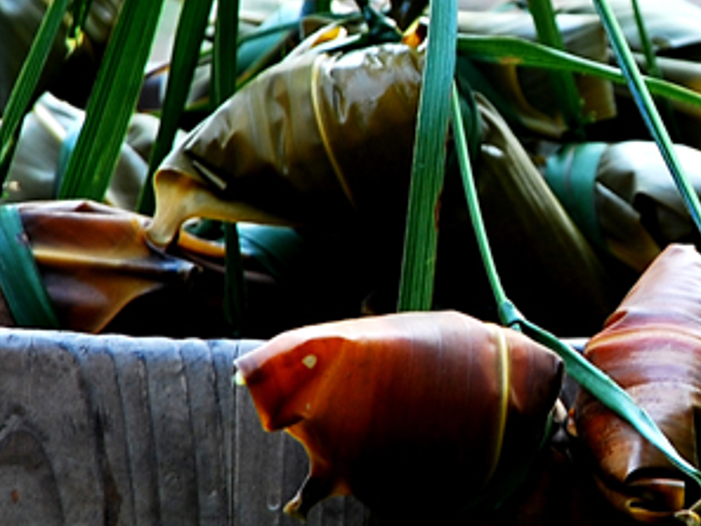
Guess how far the leaf-wrapped bundle at (364,178) is from the lens.
=> ~20.5 inches.
